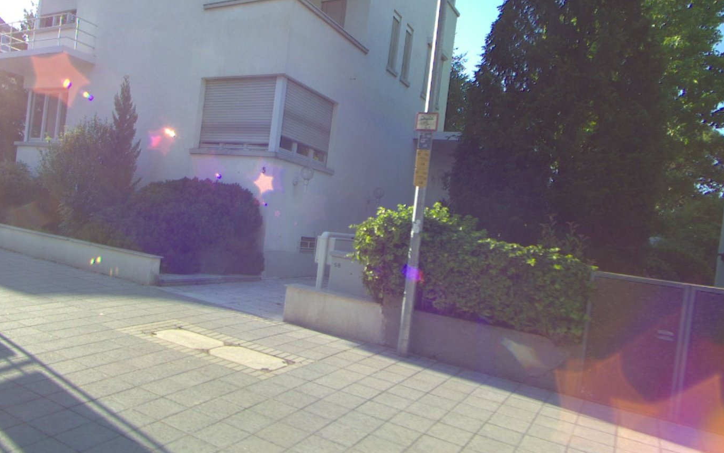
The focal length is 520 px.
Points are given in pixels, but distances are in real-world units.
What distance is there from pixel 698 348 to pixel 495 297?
1795 mm

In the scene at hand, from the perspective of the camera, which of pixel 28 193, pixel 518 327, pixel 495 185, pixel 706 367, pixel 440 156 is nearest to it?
pixel 706 367

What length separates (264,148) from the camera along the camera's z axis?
1128cm

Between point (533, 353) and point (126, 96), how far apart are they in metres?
10.1

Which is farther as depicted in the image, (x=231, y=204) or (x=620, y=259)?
(x=231, y=204)

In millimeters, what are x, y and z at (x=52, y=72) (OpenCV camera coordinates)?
(-9171, -4391, 14815)

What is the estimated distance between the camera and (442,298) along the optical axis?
19.9ft

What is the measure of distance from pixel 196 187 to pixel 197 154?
1.71 m

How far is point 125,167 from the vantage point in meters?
11.5

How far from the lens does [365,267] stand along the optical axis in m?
6.49

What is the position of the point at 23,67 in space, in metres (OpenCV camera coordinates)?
(-10.23, -4.63, 15.04)

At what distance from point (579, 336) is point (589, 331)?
0.12 m

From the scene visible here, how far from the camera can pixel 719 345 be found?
16.3 ft

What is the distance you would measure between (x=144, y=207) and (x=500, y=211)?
6778 mm

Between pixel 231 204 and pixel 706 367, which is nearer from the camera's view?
pixel 706 367

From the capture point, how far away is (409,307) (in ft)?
19.8

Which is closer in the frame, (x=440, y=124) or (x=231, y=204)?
(x=440, y=124)

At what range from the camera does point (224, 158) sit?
11594mm

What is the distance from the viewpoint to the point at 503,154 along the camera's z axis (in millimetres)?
10012

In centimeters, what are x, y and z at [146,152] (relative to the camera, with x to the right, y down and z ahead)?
(-546, -180, 1280)

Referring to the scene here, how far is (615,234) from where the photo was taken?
952 cm

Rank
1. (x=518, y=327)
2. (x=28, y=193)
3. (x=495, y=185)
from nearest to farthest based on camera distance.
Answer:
(x=518, y=327) < (x=495, y=185) < (x=28, y=193)

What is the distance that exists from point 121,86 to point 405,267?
35.0 ft
